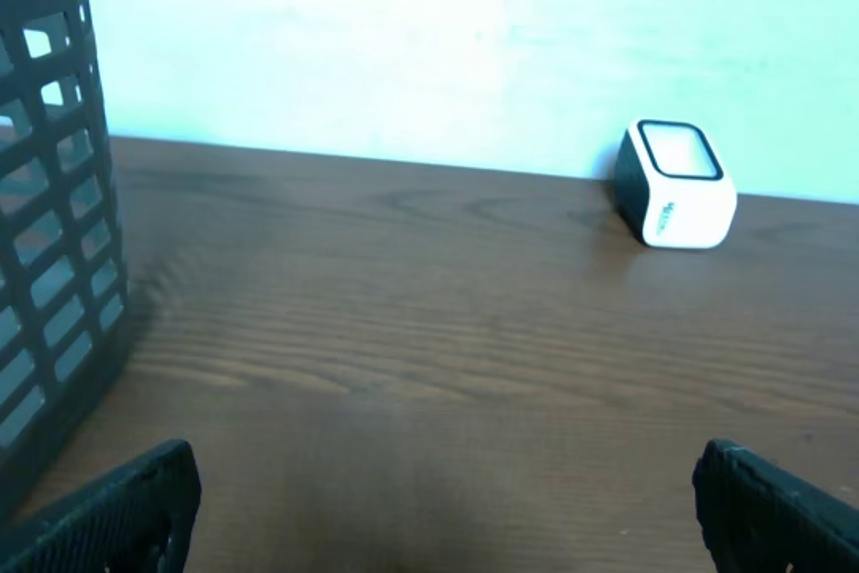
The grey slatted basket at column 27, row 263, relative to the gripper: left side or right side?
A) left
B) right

A)

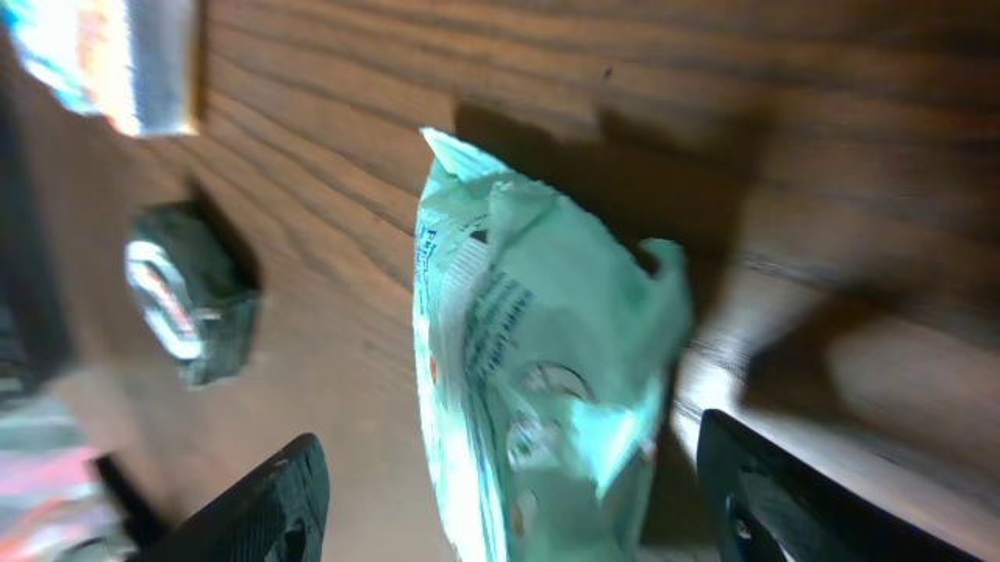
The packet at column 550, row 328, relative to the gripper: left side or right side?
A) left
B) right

B)

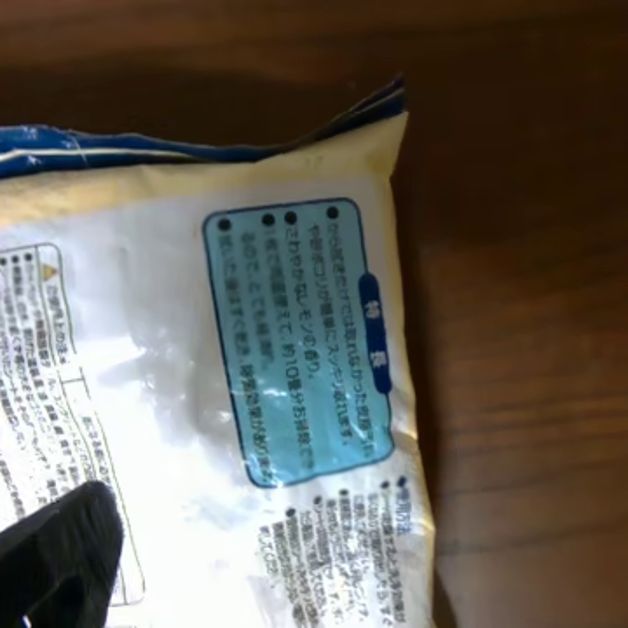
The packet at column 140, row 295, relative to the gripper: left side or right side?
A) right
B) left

B)

